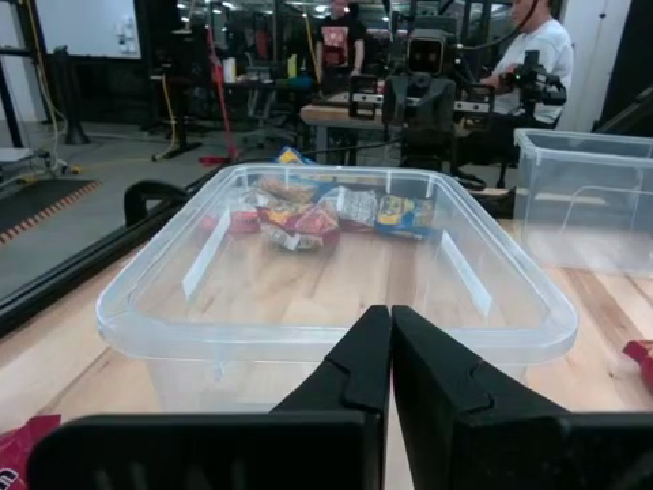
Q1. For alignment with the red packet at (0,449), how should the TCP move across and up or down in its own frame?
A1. 8.8in left, 6.0in down

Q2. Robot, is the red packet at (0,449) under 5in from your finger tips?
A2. no

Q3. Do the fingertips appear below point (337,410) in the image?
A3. no

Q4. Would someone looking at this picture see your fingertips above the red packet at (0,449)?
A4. yes

